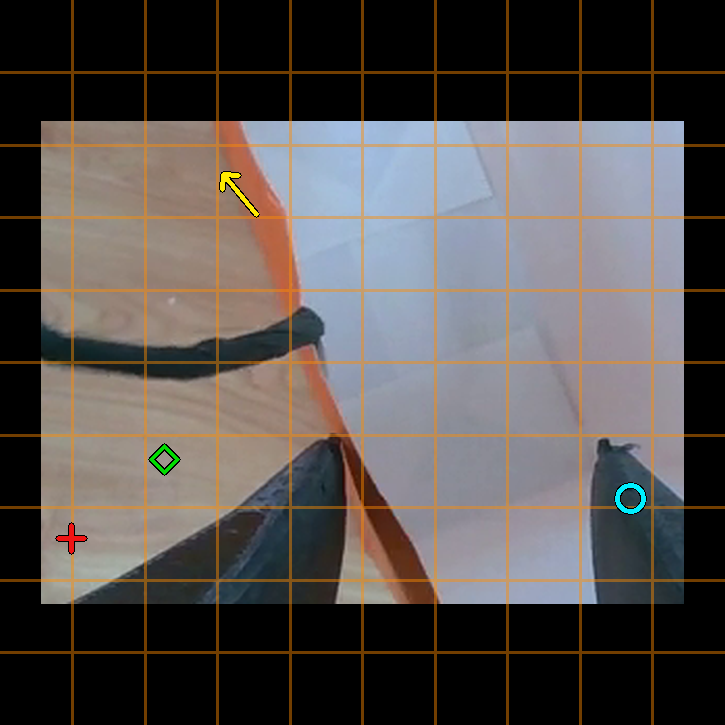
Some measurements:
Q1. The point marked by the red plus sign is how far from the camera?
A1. 39.9 cm.

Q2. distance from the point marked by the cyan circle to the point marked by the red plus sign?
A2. Estimated: 33.0 cm.

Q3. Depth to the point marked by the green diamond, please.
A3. Its depth is about 40.4 cm.

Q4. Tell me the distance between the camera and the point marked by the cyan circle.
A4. It's about 11.5 cm away.

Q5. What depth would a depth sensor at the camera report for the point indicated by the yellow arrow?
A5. 41.8 cm from the camera.

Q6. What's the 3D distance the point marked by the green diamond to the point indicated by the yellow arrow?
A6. About 13.0 cm apart.

